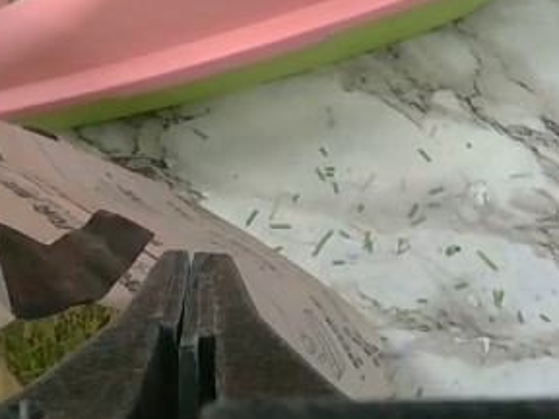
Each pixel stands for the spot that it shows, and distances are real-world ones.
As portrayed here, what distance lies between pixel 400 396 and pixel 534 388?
0.190ft

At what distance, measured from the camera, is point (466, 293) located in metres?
0.363

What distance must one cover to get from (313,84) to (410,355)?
0.149 m

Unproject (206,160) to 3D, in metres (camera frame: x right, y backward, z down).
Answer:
(-0.040, -0.410, -0.027)

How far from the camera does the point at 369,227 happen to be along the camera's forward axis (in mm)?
381

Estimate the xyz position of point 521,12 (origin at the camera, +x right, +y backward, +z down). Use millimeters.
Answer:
(123, -395, -101)

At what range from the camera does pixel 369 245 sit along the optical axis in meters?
0.378

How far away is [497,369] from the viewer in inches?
13.81

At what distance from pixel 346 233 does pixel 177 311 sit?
0.276 meters

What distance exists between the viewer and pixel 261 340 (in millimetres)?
99

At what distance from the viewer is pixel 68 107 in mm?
379

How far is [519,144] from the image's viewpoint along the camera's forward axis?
0.376 m

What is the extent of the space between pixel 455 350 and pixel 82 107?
216 millimetres

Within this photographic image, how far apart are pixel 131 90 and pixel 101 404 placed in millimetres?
277

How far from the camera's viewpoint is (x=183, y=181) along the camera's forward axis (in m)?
0.410

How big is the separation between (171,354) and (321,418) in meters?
0.063

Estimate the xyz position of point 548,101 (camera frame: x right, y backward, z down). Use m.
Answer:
(0.131, -0.379, -0.053)

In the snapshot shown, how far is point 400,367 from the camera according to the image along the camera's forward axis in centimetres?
35.9
